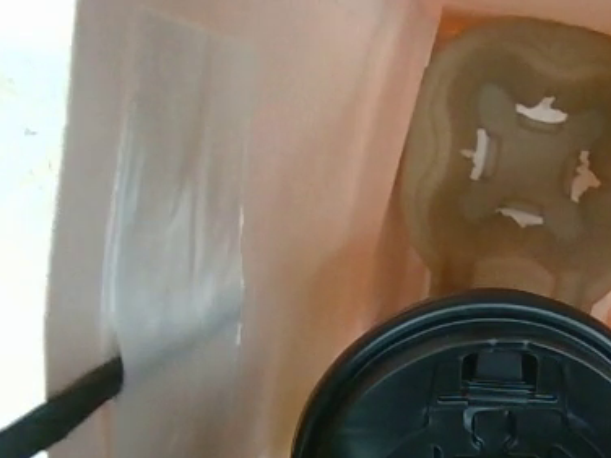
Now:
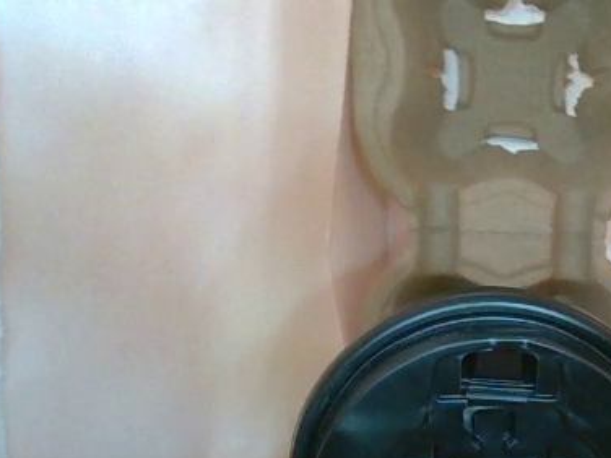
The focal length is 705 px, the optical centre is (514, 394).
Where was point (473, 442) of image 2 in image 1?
moved
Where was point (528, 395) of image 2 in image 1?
moved
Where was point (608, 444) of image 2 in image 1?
moved
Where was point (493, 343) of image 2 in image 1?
moved
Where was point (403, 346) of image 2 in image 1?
moved
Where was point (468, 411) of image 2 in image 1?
moved
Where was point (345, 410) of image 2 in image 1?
moved
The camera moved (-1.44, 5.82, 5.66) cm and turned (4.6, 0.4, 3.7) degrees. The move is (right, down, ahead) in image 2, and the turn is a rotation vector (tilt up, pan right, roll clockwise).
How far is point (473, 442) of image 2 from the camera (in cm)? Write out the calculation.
Same point in image 1: it moved, so can't triangulate
Estimated depth: about 14.5 cm
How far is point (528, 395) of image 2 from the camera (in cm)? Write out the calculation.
Same point in image 1: it moved, so can't triangulate
Estimated depth: about 14.3 cm
